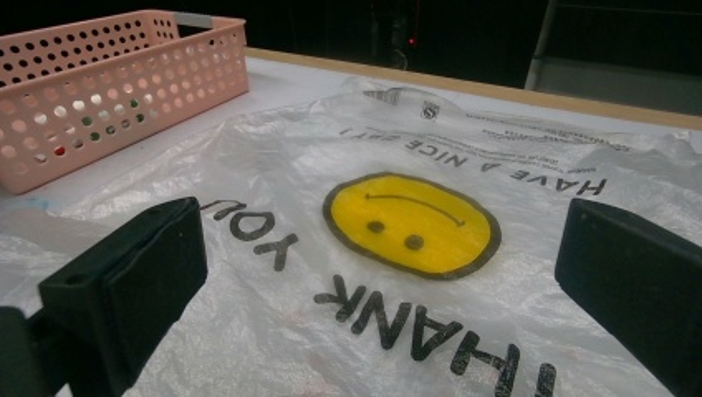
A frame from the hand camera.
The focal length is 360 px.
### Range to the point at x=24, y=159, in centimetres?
28.6

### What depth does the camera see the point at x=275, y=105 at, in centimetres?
42.2

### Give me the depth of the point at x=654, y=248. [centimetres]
6.5

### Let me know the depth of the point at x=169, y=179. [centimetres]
30.1

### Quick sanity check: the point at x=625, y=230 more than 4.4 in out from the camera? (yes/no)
no

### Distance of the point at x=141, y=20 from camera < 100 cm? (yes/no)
yes

